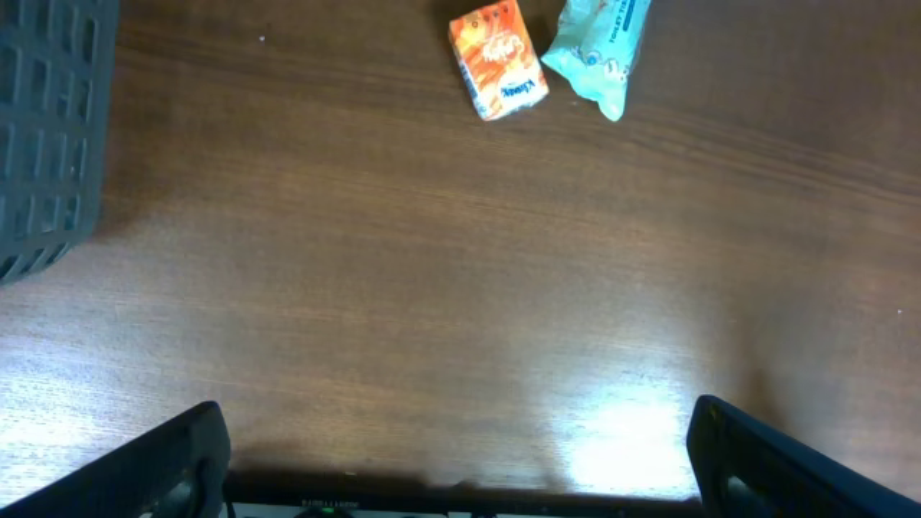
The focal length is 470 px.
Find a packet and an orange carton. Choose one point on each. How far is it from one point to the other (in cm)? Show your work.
Packet: pixel (593, 52), depth: about 33.6 cm
Orange carton: pixel (494, 49), depth: about 34.2 cm
Difference across the image: about 7.2 cm
Depth difference = 34.2 - 33.6 = 0.6 cm
Total distance = sqrt(difference across the image^2 + depth difference^2) = sqrt(7.2^2 + 0.6^2) = 7.2 cm
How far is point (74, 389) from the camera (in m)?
0.352
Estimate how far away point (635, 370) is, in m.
0.424
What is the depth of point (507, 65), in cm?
34.6
